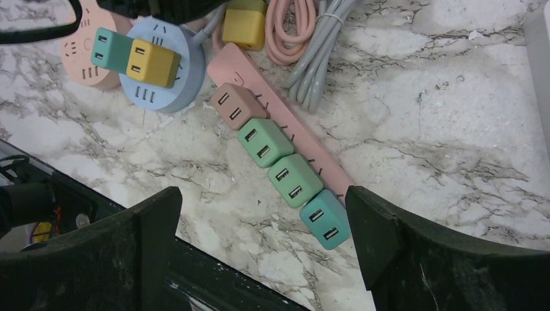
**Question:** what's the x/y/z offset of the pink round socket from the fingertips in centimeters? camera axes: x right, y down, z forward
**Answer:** (-24.3, -12.8, 21.6)

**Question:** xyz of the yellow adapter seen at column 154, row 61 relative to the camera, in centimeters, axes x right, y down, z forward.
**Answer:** (-12.3, -9.6, 28.0)

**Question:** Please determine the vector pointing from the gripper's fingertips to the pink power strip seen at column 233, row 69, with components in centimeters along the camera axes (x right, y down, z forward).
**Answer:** (-3.8, -10.9, 14.1)

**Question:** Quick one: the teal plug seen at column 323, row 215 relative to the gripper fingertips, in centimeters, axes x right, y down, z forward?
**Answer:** (4.4, 2.7, 7.3)

